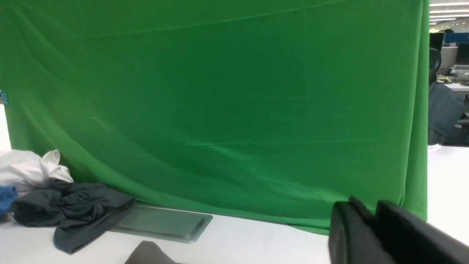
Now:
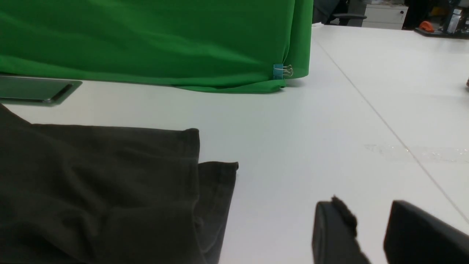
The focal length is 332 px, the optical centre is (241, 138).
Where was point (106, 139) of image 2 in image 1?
out of view
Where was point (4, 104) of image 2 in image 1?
[155, 238]
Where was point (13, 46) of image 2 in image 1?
[165, 184]
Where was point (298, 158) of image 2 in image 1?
out of view
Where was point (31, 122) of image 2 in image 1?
[176, 261]
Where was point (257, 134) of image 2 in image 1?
out of view
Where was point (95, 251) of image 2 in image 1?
out of view
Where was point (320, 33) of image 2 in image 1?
[438, 159]
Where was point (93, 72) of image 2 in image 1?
[222, 207]
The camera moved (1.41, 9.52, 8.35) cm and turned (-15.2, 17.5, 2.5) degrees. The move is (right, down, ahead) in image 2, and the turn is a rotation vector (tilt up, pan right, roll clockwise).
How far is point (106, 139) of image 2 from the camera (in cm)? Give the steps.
Same point in image 1: out of view, so can't triangulate
Depth ~ 45.7 cm
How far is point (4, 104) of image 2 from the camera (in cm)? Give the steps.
Same point in image 1: (155, 238)
Lens distortion: small
Corrected for the turn = (155, 238) rotated by (15.2, -17.5, -2.5) degrees = (44, 160)
Disparity in y = 160 - 104 = 56 px
Pixels from centre = 160 - 138 = 22 px
Depth = (focal length * move down - pixels from centre * move ahead) / disparity = (332 * 9.52 - 22 * 8.35) / 56 = (3160.64 - 183.7) / 56 = 2976.94 / 56 = 53.2 cm
